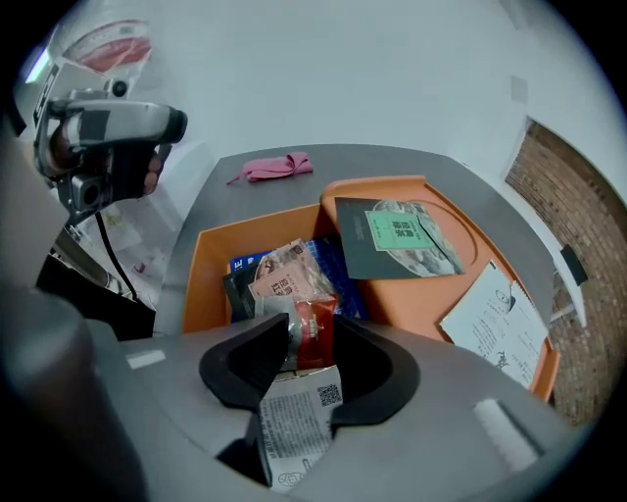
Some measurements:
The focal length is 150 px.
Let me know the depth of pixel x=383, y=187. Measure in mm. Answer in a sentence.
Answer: In this image, the depth of pixel x=383, y=187 is roughly 137 millimetres.
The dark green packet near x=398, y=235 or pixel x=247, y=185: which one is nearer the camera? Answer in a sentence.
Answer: Comparing how far the dark green packet near x=398, y=235 and pixel x=247, y=185 are from the camera, the nearer is the dark green packet near x=398, y=235.
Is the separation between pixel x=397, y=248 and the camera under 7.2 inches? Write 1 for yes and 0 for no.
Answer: 1
